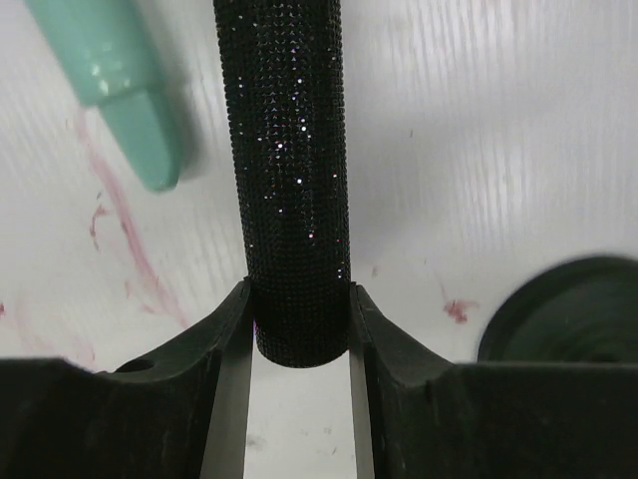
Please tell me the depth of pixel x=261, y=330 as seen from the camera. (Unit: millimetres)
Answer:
141 mm
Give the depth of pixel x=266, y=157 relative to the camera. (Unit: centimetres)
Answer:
11.6 cm
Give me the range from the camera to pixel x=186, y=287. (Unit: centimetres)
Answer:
18.9 cm
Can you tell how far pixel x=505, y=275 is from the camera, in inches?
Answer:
7.6 in
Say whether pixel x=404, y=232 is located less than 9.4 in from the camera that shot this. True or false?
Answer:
true
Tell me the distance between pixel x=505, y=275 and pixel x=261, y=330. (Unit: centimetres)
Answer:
12.5 cm
